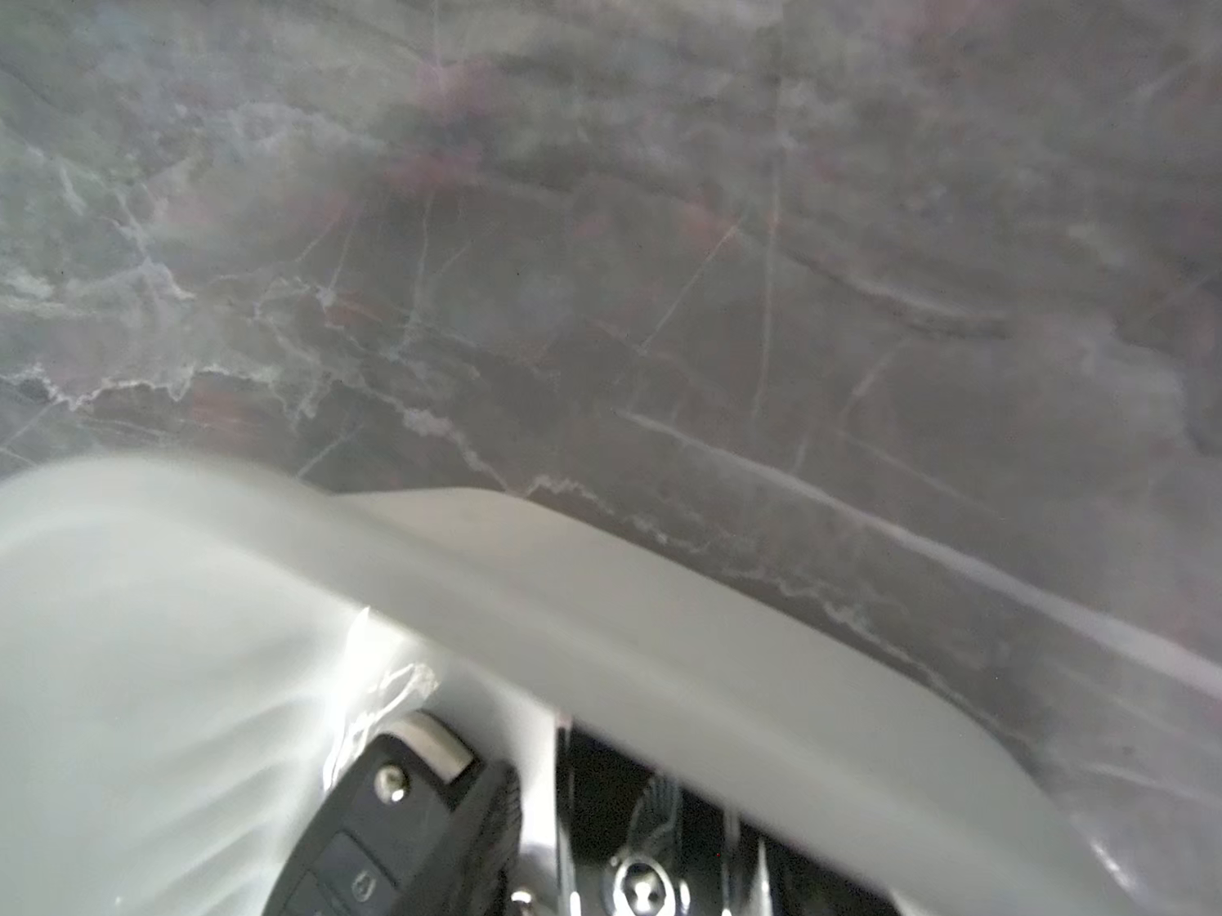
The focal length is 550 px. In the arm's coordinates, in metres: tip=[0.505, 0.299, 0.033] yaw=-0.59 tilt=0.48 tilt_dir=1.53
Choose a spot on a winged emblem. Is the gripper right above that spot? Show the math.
Winged emblem: at (651, 875)
Where the gripper would land: (622, 792)
Offset right in the picture: about 0.006 m
Offset up in the picture: about -0.007 m
Picture right, in the arm's axes = (cos(yaw), sin(yaw)) = (cos(-0.59), sin(-0.59)) = (0.831, -0.556)
Picture up, in the arm's axes = (-sin(yaw), cos(yaw)) = (0.556, 0.831)
Move = offset right * picture right + offset up * picture up = 0.006 * (0.831, -0.556) + (-0.007) * (0.556, 0.831) = (0.001, -0.009) m
Goal = tip + move = (0.505, 0.299) + (0.001, -0.009) = (0.506, 0.290) m
Distance to move = sqrt(0.001^2 + (-0.009)^2) = 0.009 m
Lined up (within 0.02 m)? 0.009 < 0.02, so yes
